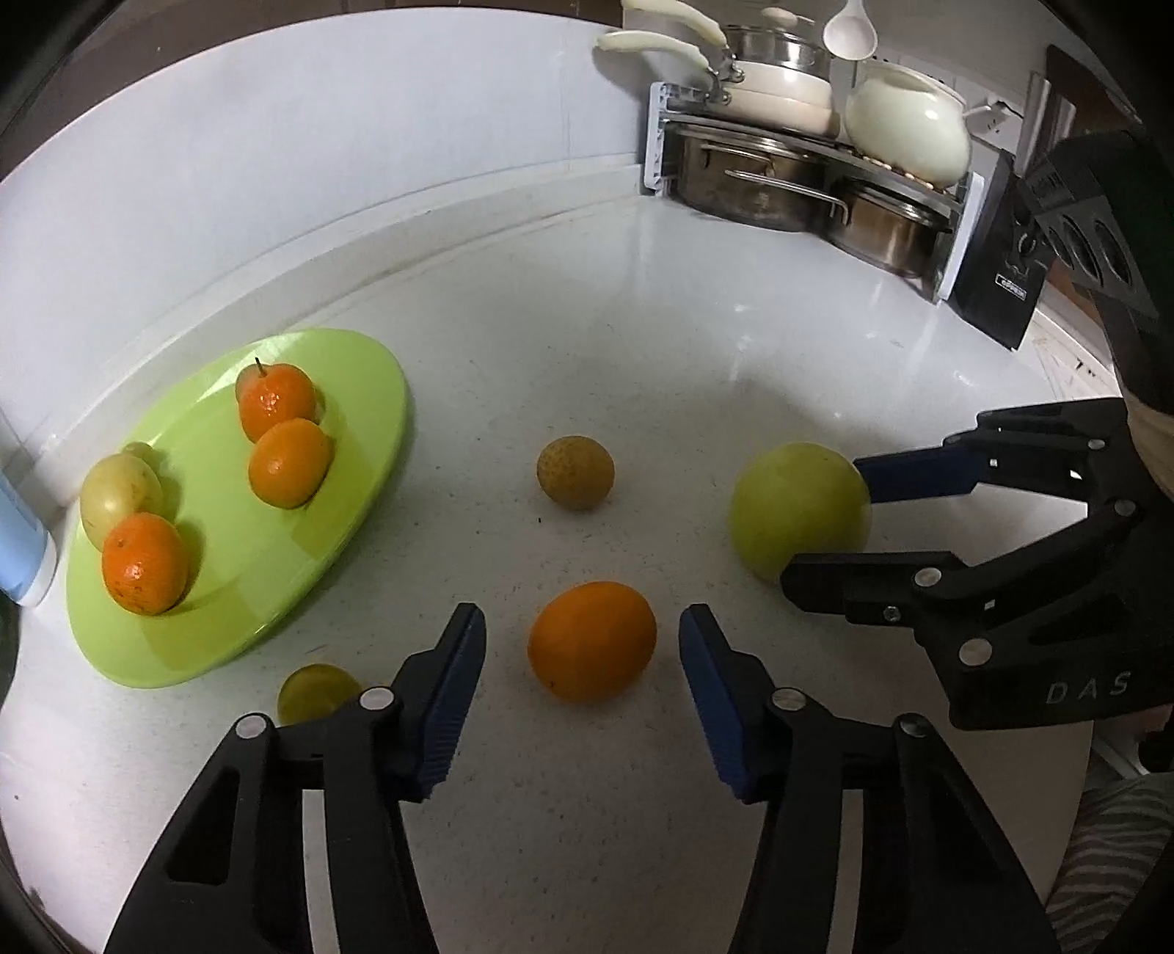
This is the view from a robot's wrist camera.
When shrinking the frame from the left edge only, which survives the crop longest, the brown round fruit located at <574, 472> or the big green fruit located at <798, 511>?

the big green fruit

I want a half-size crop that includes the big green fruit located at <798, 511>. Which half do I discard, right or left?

left

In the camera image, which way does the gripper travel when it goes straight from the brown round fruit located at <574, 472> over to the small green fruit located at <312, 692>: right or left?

left

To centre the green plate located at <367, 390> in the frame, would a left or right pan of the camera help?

left

